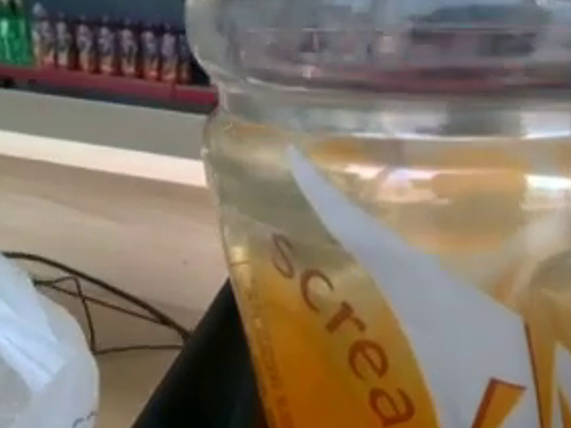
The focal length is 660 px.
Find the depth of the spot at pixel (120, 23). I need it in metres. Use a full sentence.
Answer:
Measured from the camera, the spot at pixel (120, 23) is 2.218 m away.
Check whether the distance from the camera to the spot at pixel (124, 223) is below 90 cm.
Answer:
yes
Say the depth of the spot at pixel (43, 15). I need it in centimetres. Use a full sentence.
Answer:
In camera coordinates, the spot at pixel (43, 15) has a depth of 229.3 cm.
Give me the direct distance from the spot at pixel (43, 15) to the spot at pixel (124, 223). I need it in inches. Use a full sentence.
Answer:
A straight line from the spot at pixel (43, 15) to the spot at pixel (124, 223) would be 73.7 in long.
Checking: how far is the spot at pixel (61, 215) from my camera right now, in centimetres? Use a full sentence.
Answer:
In camera coordinates, the spot at pixel (61, 215) has a depth of 65.4 cm.
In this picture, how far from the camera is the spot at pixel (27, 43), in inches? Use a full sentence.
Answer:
Relative to the camera, the spot at pixel (27, 43) sits at a depth of 92.7 in.
